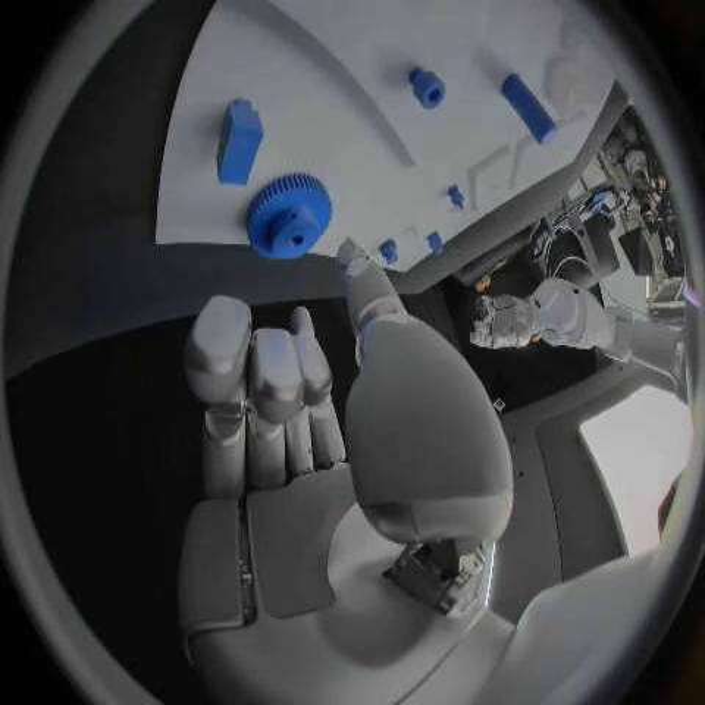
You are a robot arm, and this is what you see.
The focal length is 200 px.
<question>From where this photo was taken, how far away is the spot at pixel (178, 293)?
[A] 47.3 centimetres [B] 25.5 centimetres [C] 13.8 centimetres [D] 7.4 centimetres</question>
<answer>[C]</answer>
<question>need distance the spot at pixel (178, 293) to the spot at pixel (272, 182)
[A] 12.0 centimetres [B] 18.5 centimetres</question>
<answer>[A]</answer>
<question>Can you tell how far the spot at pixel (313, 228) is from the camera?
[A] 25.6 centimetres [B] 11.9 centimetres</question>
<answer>[B]</answer>
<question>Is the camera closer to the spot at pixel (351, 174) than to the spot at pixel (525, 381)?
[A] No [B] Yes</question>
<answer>[B]</answer>
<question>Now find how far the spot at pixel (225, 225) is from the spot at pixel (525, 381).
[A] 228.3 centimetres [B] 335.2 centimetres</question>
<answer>[B]</answer>
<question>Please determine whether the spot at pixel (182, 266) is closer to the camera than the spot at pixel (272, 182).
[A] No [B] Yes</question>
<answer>[A]</answer>
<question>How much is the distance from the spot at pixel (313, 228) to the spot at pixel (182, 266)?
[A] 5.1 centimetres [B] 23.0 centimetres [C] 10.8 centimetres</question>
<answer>[C]</answer>
